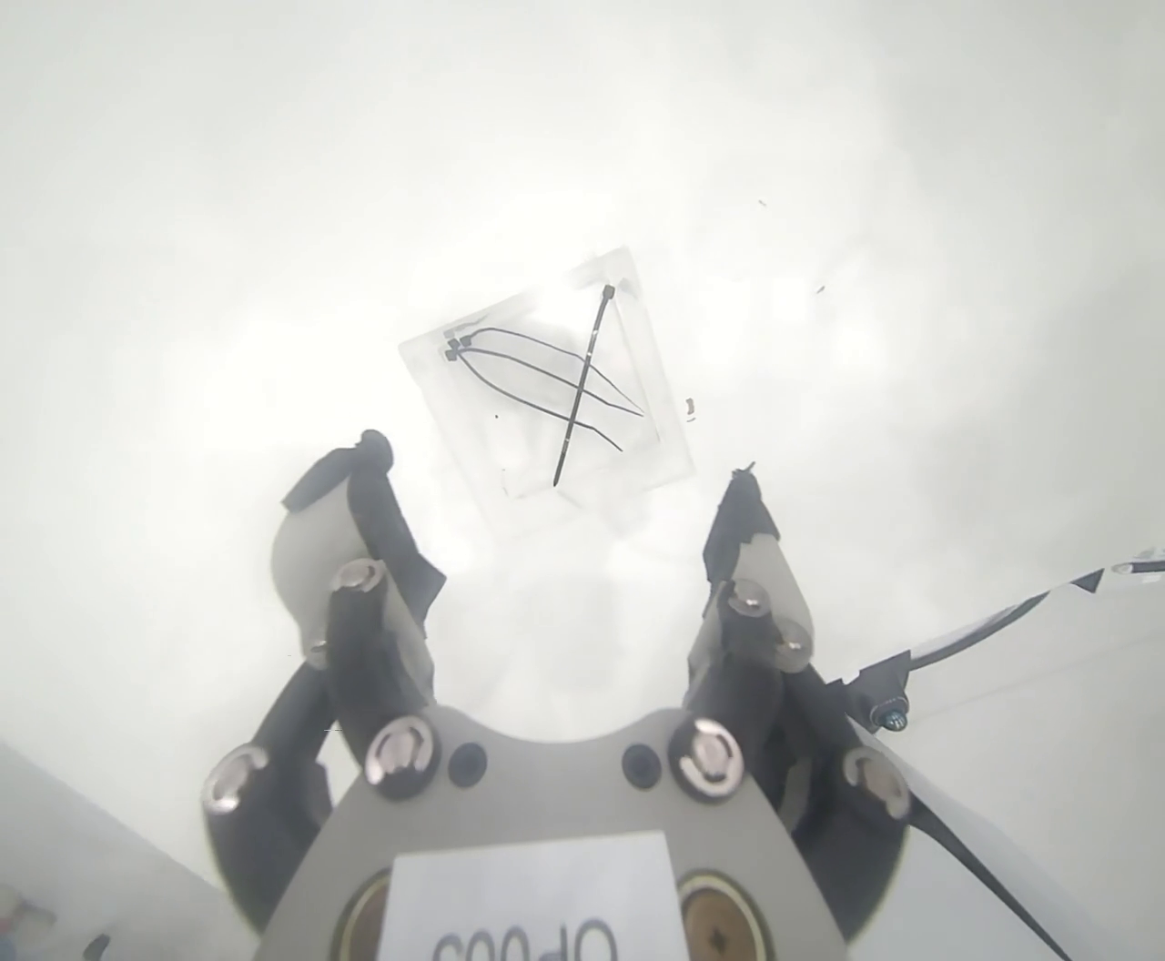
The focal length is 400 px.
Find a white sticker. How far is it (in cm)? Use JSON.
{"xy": [588, 899], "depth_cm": 4.6}
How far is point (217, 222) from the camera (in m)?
0.176
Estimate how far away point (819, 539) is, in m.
0.230
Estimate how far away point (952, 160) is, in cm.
17.5
